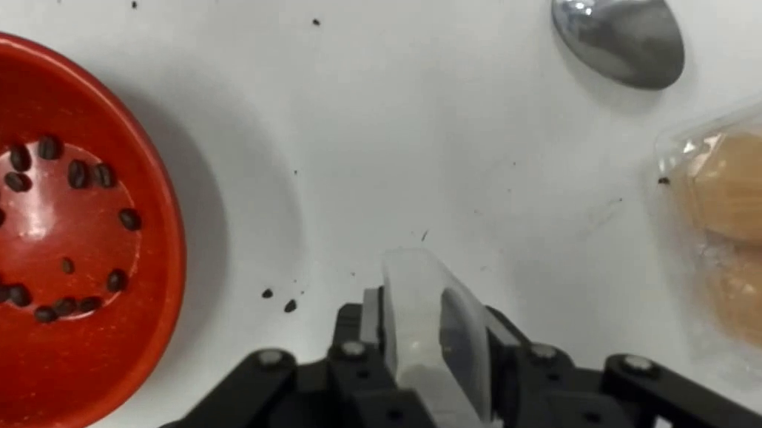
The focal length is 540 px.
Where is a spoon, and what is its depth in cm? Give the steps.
Pixel: (621, 35)
Opposite edges: (567, 44), (682, 44)
Size in the image = 682 - 567 = 115 px
Actual size ~ 4.6 cm
Distance = focal length * actual size / size in the image = 540 * 4.6 / 115 = 21.6 cm
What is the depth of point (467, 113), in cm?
24.5
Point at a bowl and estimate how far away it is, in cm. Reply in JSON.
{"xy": [0, 378], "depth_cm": 26.0}
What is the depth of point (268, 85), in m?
0.25
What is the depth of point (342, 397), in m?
0.11
